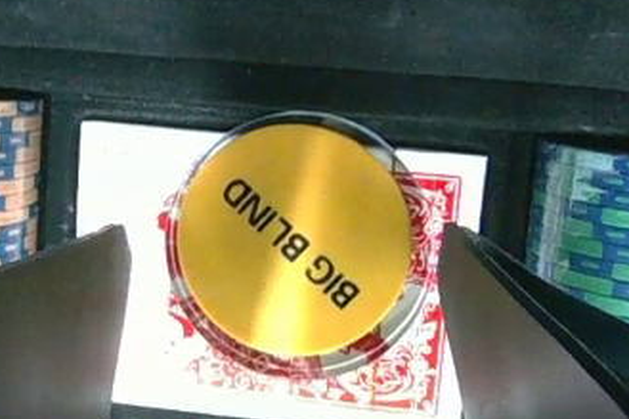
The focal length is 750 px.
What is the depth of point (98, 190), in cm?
16.9
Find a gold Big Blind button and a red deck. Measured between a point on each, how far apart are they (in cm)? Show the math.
Gold Big Blind button: at (293, 213), depth ≈ 15.1 cm
Red deck: at (335, 395), depth ≈ 16.9 cm
Gap in the image plane ≈ 4.3 cm
Depth gap = 16.9 − 15.1 = 1.8 cm
Total distance = √(gap in the image plane² + depth gap²) = √(4.3² + 1.8²) = 4.7 cm
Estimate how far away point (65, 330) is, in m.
0.106
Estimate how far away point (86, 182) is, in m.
0.170
